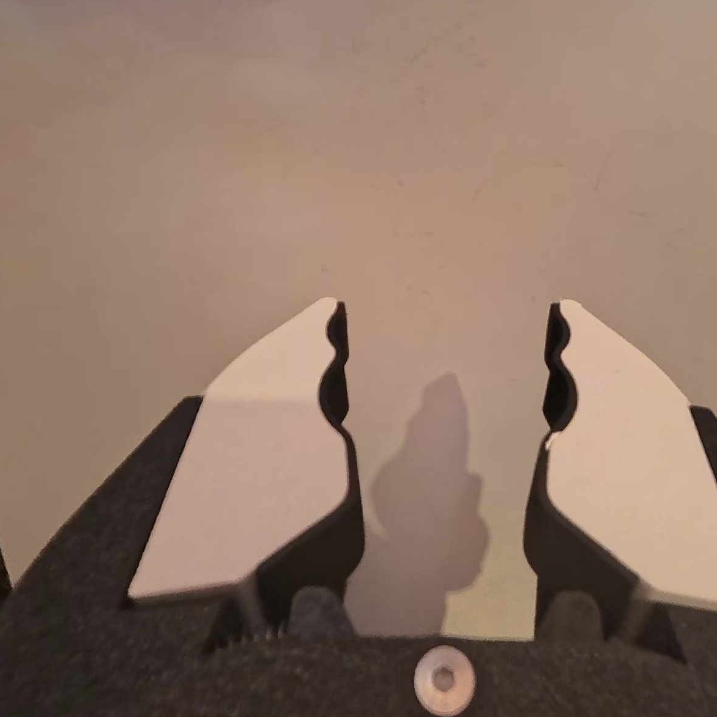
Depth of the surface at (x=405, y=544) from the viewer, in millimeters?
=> 209 millimeters.
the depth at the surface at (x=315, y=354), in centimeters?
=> 10.6 centimeters.
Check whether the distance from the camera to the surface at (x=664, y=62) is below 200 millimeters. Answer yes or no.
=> No.
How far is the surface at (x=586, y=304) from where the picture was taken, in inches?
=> 9.6 inches.
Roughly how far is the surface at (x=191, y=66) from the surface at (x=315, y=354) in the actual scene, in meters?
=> 0.296 meters.
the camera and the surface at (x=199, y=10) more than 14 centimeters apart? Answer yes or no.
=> Yes.
